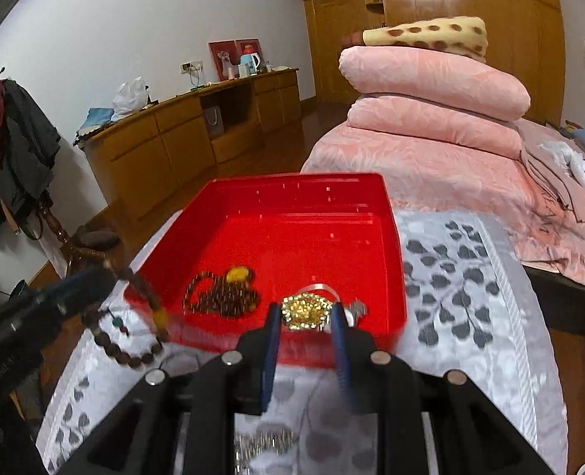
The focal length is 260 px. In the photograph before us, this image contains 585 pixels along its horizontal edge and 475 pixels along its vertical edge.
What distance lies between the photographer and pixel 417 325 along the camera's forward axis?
0.206 meters

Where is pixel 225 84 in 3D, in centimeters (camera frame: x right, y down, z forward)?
(-51.5, -114.9, 161.4)

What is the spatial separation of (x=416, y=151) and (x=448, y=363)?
646mm

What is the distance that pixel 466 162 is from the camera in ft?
1.903

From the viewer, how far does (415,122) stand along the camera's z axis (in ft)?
2.222

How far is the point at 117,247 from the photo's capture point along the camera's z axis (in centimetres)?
129.3

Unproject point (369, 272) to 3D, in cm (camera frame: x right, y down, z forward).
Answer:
(8.5, 3.9, 26.9)

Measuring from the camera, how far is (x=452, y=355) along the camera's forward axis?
0.567 ft

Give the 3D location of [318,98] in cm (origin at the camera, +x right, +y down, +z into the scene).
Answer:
(38.2, -219.9, 356.6)

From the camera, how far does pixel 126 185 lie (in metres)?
1.243

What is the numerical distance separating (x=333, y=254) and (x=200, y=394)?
252 millimetres

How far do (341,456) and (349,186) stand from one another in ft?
0.979

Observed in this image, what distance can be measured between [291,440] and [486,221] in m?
0.374

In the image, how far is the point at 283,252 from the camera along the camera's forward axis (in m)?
0.316

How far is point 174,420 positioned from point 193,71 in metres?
2.462

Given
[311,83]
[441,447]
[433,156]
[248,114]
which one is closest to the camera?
[441,447]

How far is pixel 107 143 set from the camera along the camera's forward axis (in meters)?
1.058

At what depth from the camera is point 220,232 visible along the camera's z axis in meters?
0.370

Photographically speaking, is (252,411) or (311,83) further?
(311,83)

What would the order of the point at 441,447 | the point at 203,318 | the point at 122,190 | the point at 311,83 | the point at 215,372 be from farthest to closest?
the point at 311,83, the point at 122,190, the point at 203,318, the point at 215,372, the point at 441,447

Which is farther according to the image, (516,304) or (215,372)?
(516,304)

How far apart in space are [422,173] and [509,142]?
1.226 feet

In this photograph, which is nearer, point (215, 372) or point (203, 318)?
point (215, 372)
